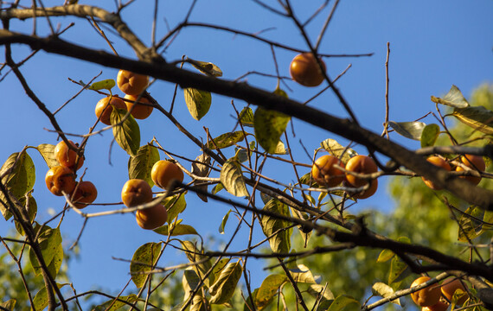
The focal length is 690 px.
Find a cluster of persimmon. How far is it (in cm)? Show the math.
Location: (347, 175)
Opposite edges: (311, 167), (377, 180)
Size in pixels = √((377 − 311)² + (180 − 167)²) = 67 px
True size ≈ 11.0 cm
Depth = focal length × true size / size in pixels = 690 × 11.0 / 67 = 113.3 cm
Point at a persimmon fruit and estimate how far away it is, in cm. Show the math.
Location: (306, 70)
Opposite edges: (292, 59), (321, 81)
Size in pixels = √((321 − 292)² + (81 − 59)²) = 36 px
True size ≈ 5.8 cm
Depth = focal length × true size / size in pixels = 690 × 5.8 / 36 = 111.2 cm
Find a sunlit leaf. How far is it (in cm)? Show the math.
Location: (125, 130)
Opposite edges: (117, 109), (135, 155)
Size in pixels = √((135 − 117)² + (155 − 109)²) = 49 px
True size ≈ 9.1 cm
Depth = focal length × true size / size in pixels = 690 × 9.1 / 49 = 128.1 cm
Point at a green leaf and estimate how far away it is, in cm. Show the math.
Location: (277, 226)
Opposite edges: (272, 199), (281, 252)
Size in pixels = √((281 − 272)² + (252 − 199)²) = 54 px
True size ≈ 10.4 cm
Depth = focal length × true size / size in pixels = 690 × 10.4 / 54 = 132.9 cm
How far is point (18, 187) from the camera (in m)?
1.366
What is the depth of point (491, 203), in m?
0.815
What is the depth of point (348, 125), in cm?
88.3
